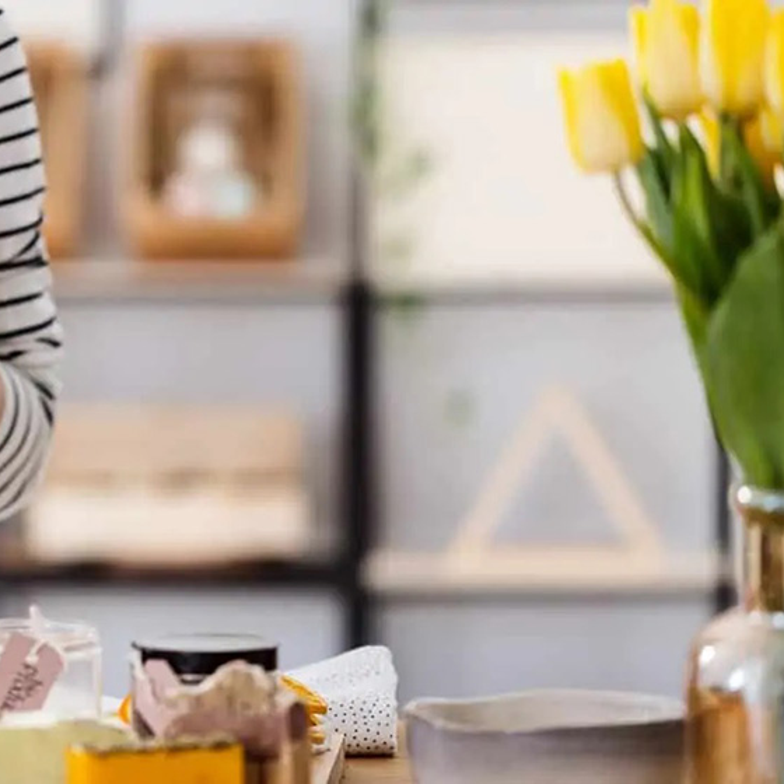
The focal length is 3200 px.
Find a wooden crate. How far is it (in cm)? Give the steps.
Location: (256, 149)
Edges: (210, 256), (224, 39)
Size in pixels = √((224 - 210)² + (256 - 39)²) = 217 px
True size ≈ 27.9 cm
Depth = focal length · true size / size in pixels = 3200 · 27.9 / 217 = 411.4 cm
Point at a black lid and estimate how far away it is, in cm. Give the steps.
Location: (210, 653)
Edges: (137, 650), (279, 653)
Size in pixels = √((279 - 137)² + (653 - 650)²) = 142 px
True size ≈ 7.9 cm
Depth = focal length · true size / size in pixels = 3200 · 7.9 / 142 = 178.0 cm
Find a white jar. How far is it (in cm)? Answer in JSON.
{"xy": [51, 632], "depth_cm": 185.2}
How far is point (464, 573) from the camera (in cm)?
416.7
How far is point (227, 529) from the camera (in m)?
4.071
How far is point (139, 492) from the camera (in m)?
4.077
